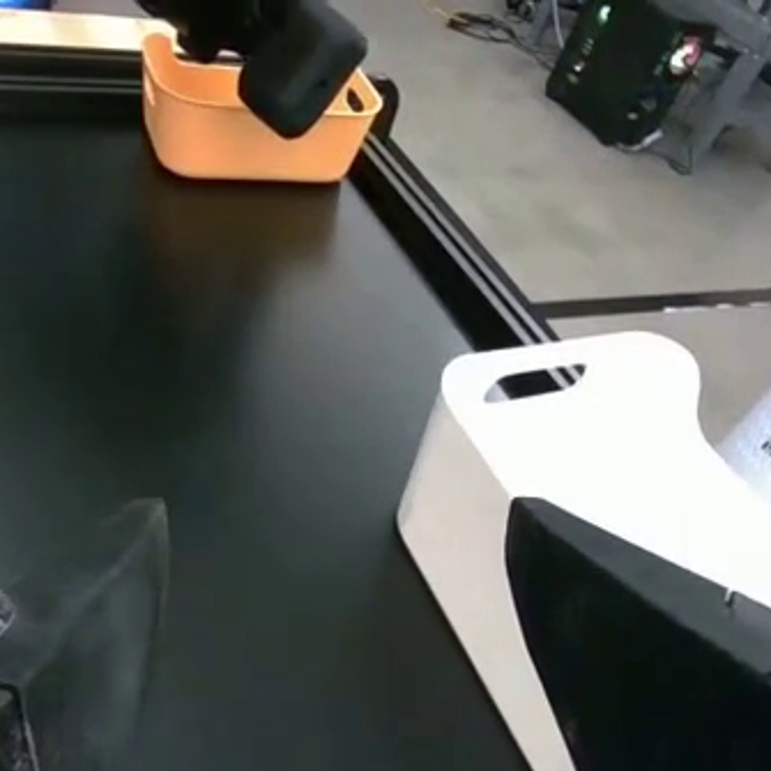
(1) To be horizontally centred in the wrist-camera photo, does the orange tray seen at <212, 141> need to move right or left?
Solution: Right.
(2) To reach the orange tray seen at <212, 141>, does the gripper need to move down or up in the image?
Solution: Up.
(3) Does a forward translation of 0.6 m carry the gripper's fingertips past the point level with the orange tray seen at <212, 141>? Reply YES or NO.
Solution: YES.
